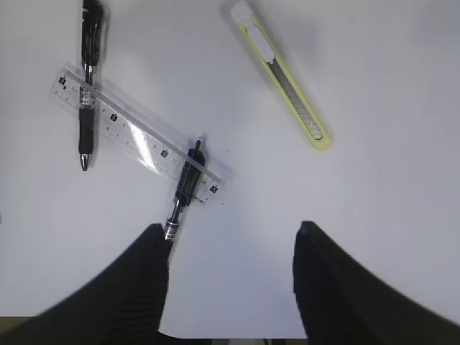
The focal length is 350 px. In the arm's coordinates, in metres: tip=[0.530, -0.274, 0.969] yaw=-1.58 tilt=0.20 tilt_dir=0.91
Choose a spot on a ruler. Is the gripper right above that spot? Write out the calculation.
Ruler: pixel (116, 121)
Going straight down, the gripper lands at: (257, 126)
Error right in the picture ≈ -0.114 m
Error up in the picture ≈ 0.003 m
Picture right, in the arm's axes = (cos(yaw), sin(yaw)) = (cos(-1.58), sin(-1.58)) = (-0.009, -1.000)
Picture up, in the arm's axes = (-sin(yaw), cos(yaw)) = (1.000, -0.009)
Move = error right · picture right + error up · picture up = -0.114 · (-0.009, -1.000) + 0.003 · (1.000, -0.009) = (0.004, 0.114) m
Target = tip + move = (0.530, -0.274) + (0.004, 0.114) = (0.534, -0.160) m
Length of the move = √(0.004² + 0.114²) = 0.114 m
Lined up (within 0.02 m)? 0.114 ≥ 0.02, so no
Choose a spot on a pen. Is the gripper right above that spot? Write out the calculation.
Pen: pixel (91, 21)
Going straight down, the gripper lands at: (257, 126)
Error right in the picture ≈ -0.129 m
Error up in the picture ≈ 0.080 m
Picture right, in the arm's axes = (cos(yaw), sin(yaw)) = (cos(-1.58), sin(-1.58)) = (-0.009, -1.000)
Picture up, in the arm's axes = (-sin(yaw), cos(yaw)) = (1.000, -0.009)
Move = error right · picture right + error up · picture up = -0.129 · (-0.009, -1.000) + 0.080 · (1.000, -0.009) = (0.081, 0.128) m
Target = tip + move = (0.530, -0.274) + (0.081, 0.128) = (0.611, -0.146) m
Length of the move = √(0.081² + 0.128²) = 0.151 m
Lined up (within 0.02 m)? 0.151 ≥ 0.02, so no
